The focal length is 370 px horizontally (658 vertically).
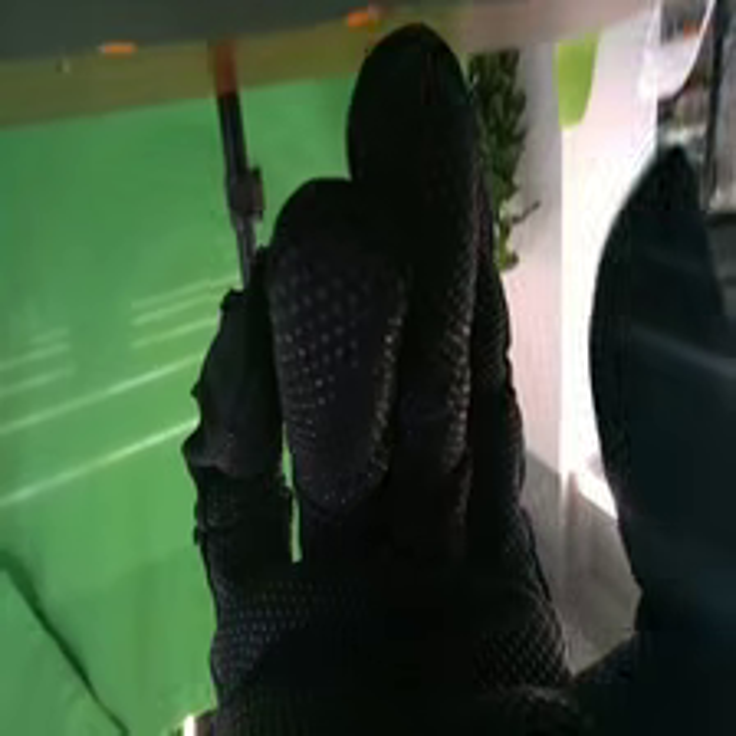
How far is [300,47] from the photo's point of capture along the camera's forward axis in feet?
0.935

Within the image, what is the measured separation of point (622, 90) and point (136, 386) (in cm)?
306.6

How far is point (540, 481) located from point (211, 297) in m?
2.850

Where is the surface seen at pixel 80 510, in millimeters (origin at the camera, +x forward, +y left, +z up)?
(1099, 869, -244)

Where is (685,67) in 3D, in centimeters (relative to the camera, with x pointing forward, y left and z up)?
(220.1, -187.2, 100.3)

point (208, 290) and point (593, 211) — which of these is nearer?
point (208, 290)

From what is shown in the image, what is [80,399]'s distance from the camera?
3.464ft

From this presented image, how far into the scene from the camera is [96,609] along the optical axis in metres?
1.160

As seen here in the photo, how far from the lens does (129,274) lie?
41.55 inches

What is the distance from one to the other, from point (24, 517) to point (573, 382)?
10.202ft

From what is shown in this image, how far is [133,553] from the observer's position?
1.175 meters

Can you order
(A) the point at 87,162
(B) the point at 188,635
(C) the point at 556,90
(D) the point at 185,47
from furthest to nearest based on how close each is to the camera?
(C) the point at 556,90 > (B) the point at 188,635 > (A) the point at 87,162 > (D) the point at 185,47

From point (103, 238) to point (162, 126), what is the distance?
23.8 centimetres

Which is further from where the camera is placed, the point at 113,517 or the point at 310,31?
the point at 113,517

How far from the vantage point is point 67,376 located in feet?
3.397

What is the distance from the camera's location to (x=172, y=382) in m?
1.139

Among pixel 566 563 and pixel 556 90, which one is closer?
pixel 556 90

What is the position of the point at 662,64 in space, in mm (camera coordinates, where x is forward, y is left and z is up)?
(2259, -1783, 1042)

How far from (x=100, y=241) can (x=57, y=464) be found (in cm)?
38.7

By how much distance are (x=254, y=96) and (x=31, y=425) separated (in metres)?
0.808

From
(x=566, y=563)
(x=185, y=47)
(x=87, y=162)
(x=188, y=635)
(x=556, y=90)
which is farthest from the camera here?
(x=566, y=563)

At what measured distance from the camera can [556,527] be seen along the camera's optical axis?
10.087 ft

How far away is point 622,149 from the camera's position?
2.654 metres
